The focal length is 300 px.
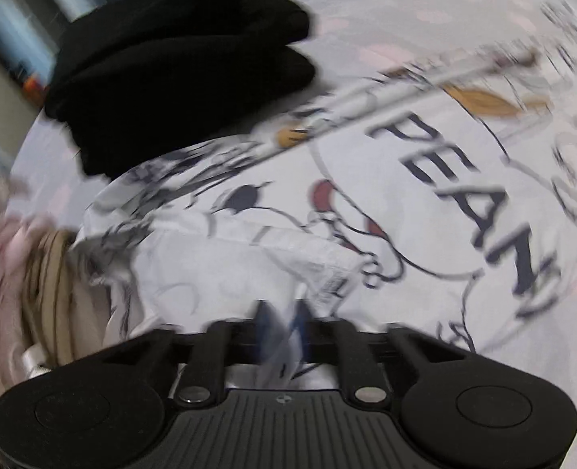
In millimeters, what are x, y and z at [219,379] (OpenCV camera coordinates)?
(-17, 36, 67)

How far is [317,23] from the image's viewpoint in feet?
1.422

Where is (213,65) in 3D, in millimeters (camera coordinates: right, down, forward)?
(-57, -130, 199)

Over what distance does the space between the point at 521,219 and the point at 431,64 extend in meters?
0.231

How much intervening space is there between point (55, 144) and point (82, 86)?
60.5 cm

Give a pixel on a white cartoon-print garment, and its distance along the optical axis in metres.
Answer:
(382,216), 0.214 metres

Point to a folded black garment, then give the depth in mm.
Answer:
(177,67), 190 mm

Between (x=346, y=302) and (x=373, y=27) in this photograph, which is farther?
(x=373, y=27)

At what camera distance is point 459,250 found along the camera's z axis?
0.182m

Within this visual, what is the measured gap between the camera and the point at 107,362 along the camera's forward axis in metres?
0.069

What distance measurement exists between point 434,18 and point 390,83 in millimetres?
240

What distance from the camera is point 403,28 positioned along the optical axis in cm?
35.8

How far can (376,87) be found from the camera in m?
0.295

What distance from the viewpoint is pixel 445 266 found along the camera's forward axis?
0.181 meters

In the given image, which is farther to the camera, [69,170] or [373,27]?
[69,170]

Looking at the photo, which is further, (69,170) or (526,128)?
(69,170)

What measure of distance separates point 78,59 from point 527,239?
42.4 cm

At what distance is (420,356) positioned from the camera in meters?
0.073

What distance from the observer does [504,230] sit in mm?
176
